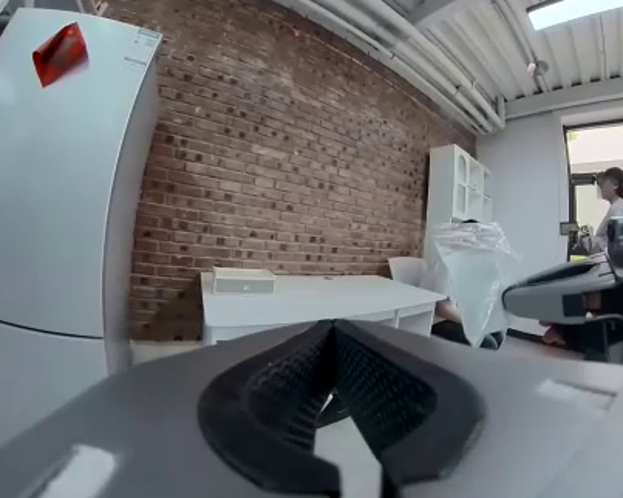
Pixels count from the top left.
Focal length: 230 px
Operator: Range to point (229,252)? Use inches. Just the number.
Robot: 49.2
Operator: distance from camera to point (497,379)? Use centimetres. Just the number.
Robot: 5.5
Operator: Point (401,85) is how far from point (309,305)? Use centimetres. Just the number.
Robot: 208.6
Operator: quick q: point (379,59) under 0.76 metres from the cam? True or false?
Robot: False
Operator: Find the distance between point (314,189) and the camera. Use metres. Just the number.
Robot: 1.450
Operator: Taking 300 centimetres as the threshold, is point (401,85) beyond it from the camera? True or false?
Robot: False
